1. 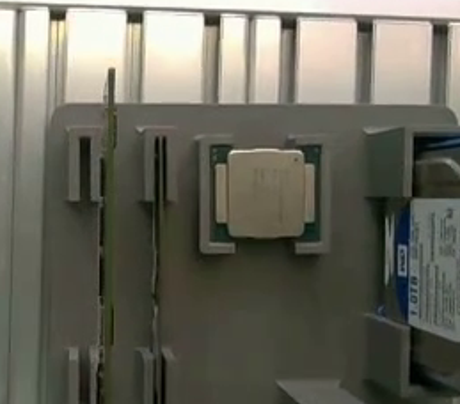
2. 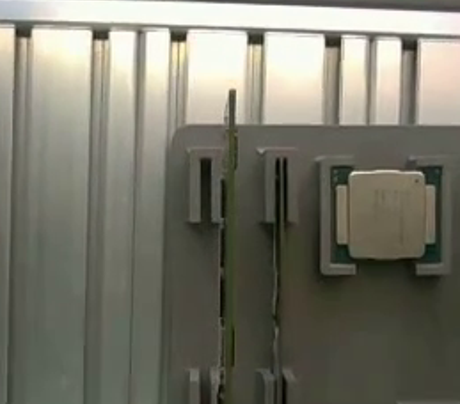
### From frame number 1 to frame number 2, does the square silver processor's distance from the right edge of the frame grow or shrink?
Shrink

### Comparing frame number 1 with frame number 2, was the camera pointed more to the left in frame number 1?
No

